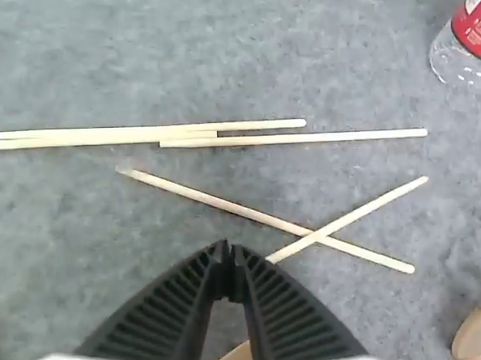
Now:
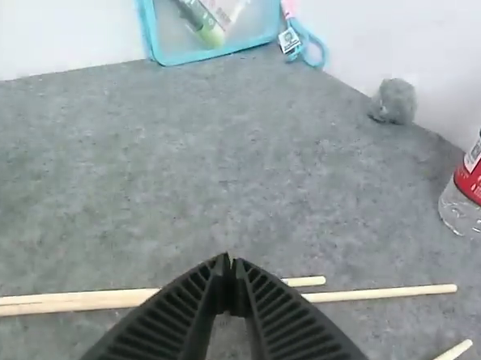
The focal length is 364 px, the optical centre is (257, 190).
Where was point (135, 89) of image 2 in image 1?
out of view
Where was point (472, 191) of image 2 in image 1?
[466, 35]
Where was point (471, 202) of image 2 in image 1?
[463, 48]
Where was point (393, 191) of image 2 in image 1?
[387, 33]
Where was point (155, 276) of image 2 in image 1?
[143, 115]
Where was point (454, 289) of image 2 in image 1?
[425, 133]
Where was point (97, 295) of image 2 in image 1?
[92, 132]
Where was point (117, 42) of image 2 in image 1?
out of view
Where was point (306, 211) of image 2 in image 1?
[294, 54]
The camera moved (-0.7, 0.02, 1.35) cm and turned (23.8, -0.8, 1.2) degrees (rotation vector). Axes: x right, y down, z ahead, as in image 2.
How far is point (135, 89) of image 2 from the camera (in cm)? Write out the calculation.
Match in image 1: out of view, so can't triangulate
Depth: about 39.6 cm
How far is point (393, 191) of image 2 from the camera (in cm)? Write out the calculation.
Match in image 1: (387, 33)
Lens distortion: small
Corrected for the turn = (387, 33) rotated by (-23.8, 0.8, -1.2) degrees = (380, 190)
Shift in x = 380 - 393 = -13 px
Pixels from centre = 380 - 257 = 123 px
Depth = (focal length * move right - pixels from centre * move ahead) / shift = (364 * (-0.7) - 123 * 1.35) / (-13) = (-254.8 - 166.05) / (-13) = -420.85 / (-13) = 32.4 cm
